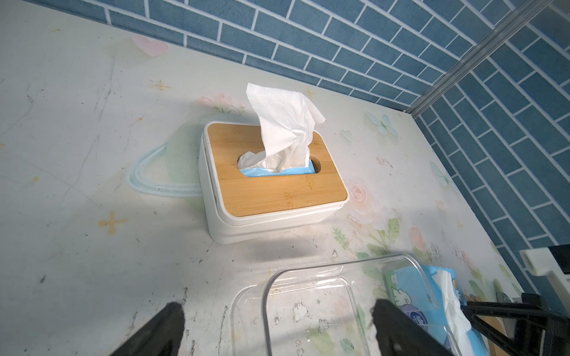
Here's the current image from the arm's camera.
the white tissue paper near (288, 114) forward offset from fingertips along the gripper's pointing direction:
13.9 cm.
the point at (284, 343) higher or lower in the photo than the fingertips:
Lower.
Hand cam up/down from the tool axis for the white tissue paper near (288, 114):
Up.
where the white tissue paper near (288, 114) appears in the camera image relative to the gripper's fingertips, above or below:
Above.
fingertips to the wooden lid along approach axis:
12.2 cm.
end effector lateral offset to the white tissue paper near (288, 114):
0.9 cm right.
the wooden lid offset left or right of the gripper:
2.7 cm left.
